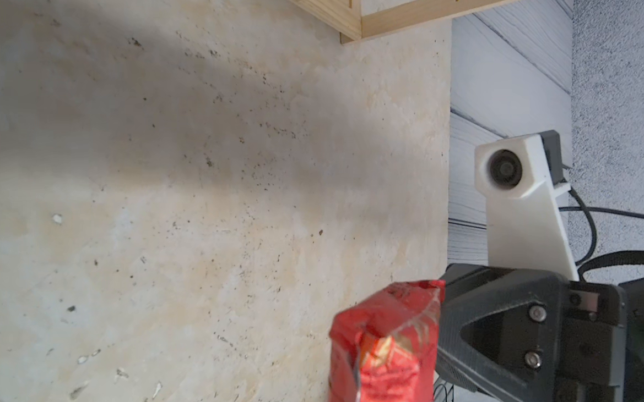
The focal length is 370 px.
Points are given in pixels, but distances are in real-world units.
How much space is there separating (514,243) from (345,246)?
8.31 inches

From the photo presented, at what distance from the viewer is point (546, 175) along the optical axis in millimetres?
181

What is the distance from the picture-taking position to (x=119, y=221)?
19.3 centimetres

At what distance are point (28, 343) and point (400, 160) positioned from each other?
439 millimetres

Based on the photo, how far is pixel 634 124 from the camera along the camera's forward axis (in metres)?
0.617

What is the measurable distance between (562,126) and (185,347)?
2.316 feet

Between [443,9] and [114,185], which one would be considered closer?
[114,185]

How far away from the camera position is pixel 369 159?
43.5 cm

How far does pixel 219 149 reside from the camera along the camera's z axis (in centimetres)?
24.7

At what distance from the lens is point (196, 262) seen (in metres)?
0.232

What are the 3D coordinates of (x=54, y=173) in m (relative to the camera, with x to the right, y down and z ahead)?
(-0.119, -0.011, 0.169)

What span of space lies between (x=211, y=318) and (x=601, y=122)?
28.31 inches

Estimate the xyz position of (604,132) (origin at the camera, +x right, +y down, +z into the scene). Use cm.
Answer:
(49.3, -11.1, 63.9)

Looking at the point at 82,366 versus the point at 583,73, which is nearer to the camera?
the point at 82,366

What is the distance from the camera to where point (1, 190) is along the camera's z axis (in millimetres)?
153

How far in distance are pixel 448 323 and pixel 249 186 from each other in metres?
0.167

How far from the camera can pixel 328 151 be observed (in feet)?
1.182

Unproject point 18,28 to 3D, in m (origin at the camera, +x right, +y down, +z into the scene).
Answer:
(-0.125, -0.066, 0.159)

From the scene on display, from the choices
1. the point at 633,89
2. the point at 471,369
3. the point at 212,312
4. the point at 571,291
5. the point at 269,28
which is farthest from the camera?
the point at 633,89

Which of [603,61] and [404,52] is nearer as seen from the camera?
[404,52]

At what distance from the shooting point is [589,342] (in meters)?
0.166

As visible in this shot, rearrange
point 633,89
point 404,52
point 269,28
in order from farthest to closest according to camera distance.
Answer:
point 633,89, point 404,52, point 269,28

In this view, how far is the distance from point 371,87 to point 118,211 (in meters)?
0.321
